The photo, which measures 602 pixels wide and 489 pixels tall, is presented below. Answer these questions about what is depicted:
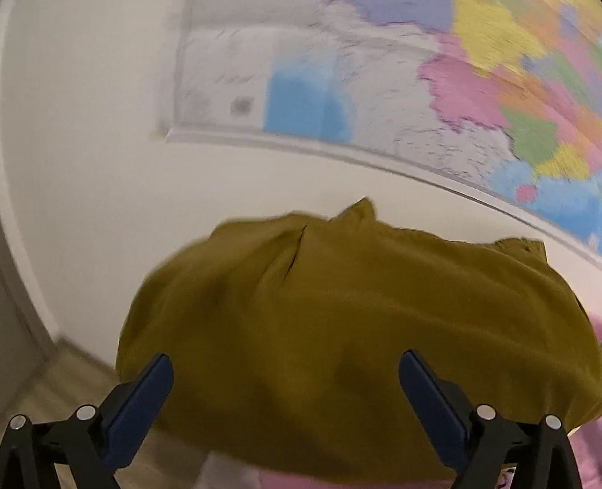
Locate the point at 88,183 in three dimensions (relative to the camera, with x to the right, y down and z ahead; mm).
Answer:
(-438, -143, 453)

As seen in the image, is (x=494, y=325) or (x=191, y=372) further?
(x=494, y=325)

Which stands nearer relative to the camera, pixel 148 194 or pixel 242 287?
pixel 242 287

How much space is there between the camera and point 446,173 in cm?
32.1

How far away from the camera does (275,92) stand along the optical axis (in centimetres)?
32.4

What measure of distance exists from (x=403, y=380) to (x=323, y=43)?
0.356 metres

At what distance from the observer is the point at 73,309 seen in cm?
69.6

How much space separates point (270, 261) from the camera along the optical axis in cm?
21.8

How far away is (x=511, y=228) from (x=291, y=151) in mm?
329

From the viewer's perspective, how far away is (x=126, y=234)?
484mm

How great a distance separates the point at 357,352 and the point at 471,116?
31.7cm

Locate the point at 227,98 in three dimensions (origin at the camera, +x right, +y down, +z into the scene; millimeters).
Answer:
(-96, -203, 338)

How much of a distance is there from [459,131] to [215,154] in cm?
33.3

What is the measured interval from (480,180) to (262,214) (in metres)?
0.310

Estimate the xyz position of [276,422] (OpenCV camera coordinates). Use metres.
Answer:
(-0.011, 0.089, 0.120)

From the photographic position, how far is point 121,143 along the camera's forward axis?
399 millimetres

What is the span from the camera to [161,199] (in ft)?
1.416

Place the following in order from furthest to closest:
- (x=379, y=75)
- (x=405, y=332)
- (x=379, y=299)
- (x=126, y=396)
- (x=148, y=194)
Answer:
(x=148, y=194)
(x=379, y=75)
(x=379, y=299)
(x=405, y=332)
(x=126, y=396)

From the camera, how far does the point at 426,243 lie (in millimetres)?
270

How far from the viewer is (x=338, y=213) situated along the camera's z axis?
380mm

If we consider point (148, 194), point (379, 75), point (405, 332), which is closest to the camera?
point (405, 332)

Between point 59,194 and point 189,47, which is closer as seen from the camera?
point 189,47

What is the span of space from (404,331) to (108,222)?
1.887 feet
